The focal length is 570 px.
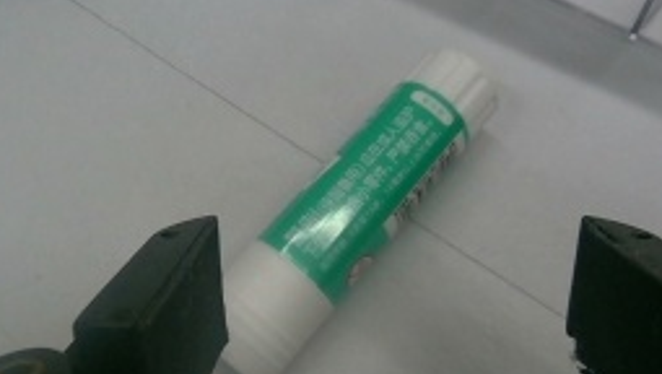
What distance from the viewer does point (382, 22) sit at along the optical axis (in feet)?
0.606

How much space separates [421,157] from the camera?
13.6 centimetres

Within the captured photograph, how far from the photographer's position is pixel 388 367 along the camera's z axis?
13.4cm

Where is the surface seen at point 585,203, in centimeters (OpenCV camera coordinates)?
(6.7, 0.5, 14.7)

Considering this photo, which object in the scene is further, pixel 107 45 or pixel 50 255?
pixel 107 45

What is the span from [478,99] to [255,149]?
0.216 feet

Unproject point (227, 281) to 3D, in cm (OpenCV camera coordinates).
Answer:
(-2.3, 2.1, 12.6)

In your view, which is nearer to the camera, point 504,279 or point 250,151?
point 504,279

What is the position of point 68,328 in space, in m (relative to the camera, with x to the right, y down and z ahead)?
(-0.070, 0.038, 0.150)

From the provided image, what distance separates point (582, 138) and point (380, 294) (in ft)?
0.235

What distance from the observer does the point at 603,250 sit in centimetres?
8.7

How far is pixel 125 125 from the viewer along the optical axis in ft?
0.585

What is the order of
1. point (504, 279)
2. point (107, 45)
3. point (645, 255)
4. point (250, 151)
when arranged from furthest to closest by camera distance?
point (107, 45) → point (250, 151) → point (504, 279) → point (645, 255)

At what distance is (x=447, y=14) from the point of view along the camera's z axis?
182mm

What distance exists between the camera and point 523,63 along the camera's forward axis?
170 millimetres

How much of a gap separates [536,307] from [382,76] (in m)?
0.082

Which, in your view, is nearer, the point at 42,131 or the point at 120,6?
the point at 42,131

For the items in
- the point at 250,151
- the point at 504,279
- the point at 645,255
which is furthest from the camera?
the point at 250,151

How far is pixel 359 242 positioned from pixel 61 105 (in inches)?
4.53

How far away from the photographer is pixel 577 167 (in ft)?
0.499

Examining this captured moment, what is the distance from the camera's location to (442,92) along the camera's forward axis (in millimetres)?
141

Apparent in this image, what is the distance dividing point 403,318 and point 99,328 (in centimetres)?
8.9

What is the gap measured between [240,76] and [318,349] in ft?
0.297
